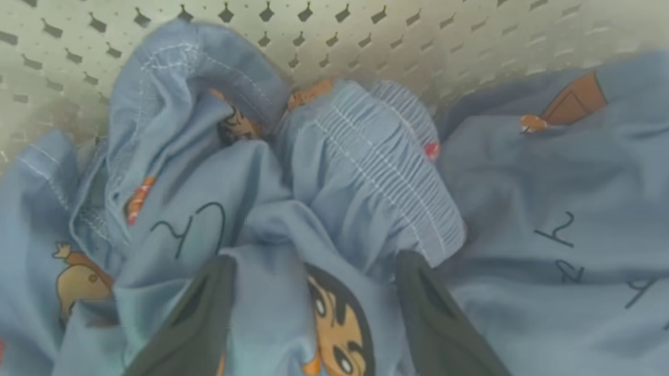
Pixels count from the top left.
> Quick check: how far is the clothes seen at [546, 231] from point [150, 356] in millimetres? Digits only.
108
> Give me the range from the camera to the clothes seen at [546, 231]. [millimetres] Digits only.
120
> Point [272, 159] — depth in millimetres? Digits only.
111
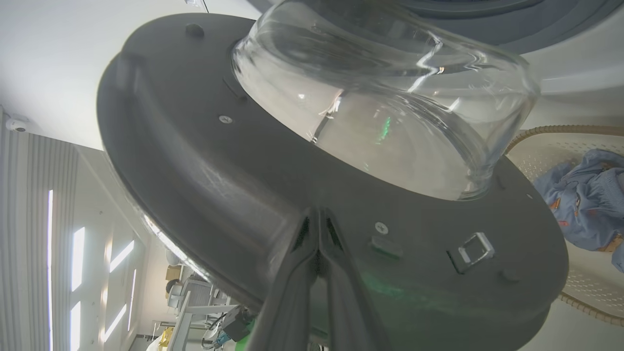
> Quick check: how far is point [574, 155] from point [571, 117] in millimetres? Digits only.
66
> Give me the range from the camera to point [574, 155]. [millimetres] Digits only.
365
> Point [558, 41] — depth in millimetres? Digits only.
252
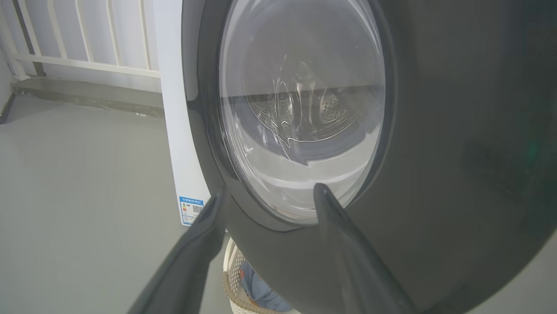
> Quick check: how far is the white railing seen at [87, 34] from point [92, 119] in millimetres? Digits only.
497
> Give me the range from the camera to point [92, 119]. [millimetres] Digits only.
1151
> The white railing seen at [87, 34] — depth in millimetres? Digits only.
1155
